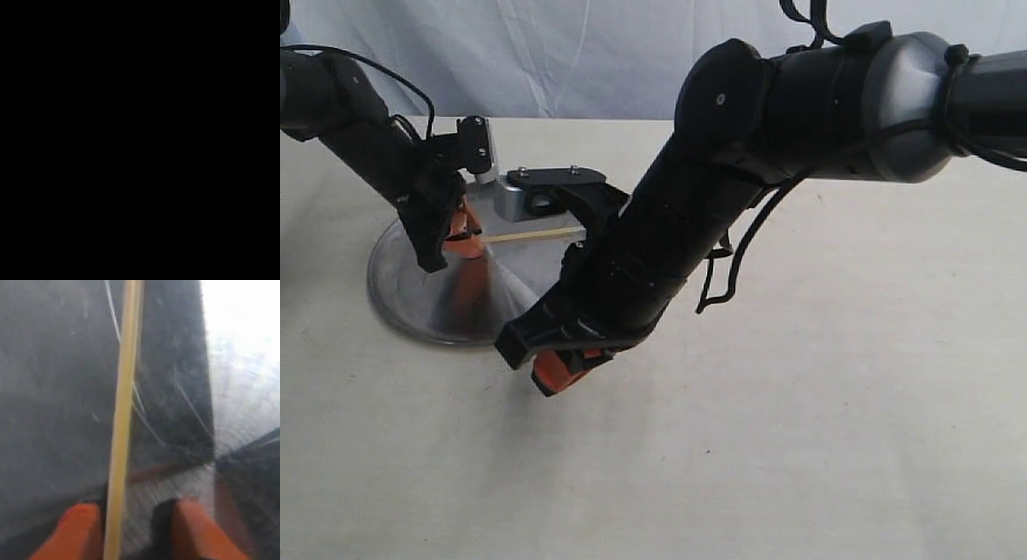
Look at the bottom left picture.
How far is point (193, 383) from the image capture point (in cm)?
12.7

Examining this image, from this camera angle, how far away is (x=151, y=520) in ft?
0.43

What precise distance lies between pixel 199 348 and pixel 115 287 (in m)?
0.03

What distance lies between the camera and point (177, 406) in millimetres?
127

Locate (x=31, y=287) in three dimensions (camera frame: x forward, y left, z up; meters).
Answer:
(0.130, 0.034, 0.042)

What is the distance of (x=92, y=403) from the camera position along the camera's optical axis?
5.03 inches

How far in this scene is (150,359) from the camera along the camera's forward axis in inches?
5.06

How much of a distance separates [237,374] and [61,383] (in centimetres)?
5.5

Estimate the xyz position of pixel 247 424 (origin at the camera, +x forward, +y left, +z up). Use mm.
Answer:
(125, -33, -1)

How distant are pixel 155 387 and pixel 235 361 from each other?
26 mm

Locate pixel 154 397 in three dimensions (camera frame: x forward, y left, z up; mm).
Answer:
(128, -5, 7)

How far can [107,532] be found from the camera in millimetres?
129

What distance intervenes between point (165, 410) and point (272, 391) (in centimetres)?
3.3

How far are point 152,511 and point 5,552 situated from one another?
4.9cm

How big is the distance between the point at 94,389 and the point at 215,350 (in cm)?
4.0

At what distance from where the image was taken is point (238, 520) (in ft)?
0.41

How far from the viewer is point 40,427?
0.425ft

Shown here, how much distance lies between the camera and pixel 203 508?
0.13 metres
